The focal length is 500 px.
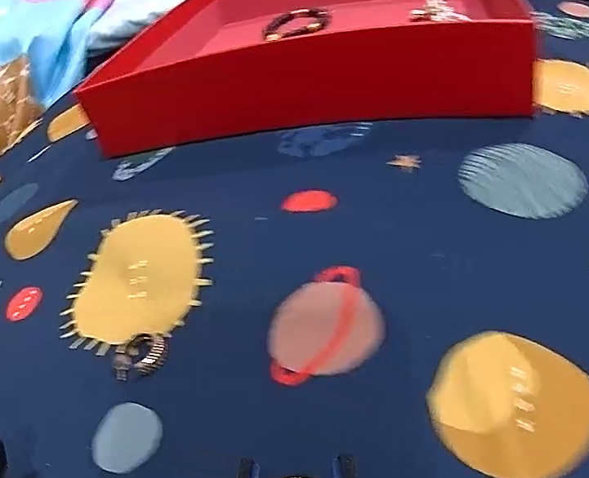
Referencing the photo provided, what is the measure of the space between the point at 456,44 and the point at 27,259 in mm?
230

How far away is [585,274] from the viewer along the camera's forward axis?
0.148 m

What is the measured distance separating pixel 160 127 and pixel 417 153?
140mm

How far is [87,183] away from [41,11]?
1.225 feet

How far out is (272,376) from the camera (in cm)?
14.9

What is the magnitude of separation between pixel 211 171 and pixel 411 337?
140 mm

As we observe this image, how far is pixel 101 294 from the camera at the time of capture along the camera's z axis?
0.653 ft

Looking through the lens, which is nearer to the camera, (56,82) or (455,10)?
(455,10)

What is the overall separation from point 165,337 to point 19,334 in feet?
0.263

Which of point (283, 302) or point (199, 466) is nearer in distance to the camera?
point (199, 466)

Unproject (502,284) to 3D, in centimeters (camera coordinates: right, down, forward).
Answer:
(6.7, 1.2, 15.4)

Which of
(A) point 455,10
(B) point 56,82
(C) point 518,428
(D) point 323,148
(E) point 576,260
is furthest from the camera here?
(B) point 56,82

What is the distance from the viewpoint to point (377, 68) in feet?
0.731

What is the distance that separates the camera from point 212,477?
0.417ft

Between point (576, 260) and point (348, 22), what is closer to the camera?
point (576, 260)

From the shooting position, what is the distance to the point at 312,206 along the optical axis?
205 millimetres

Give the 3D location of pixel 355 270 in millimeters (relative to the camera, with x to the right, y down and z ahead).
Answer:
(21, 11, 173)

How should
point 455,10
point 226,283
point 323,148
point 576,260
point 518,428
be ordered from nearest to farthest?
1. point 518,428
2. point 576,260
3. point 226,283
4. point 323,148
5. point 455,10

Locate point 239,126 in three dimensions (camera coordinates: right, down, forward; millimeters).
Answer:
(-28, -60, 262)

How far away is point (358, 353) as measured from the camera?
14.8 cm

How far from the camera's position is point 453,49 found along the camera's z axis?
207 mm

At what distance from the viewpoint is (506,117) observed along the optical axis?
227 mm

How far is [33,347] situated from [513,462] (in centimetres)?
18.3
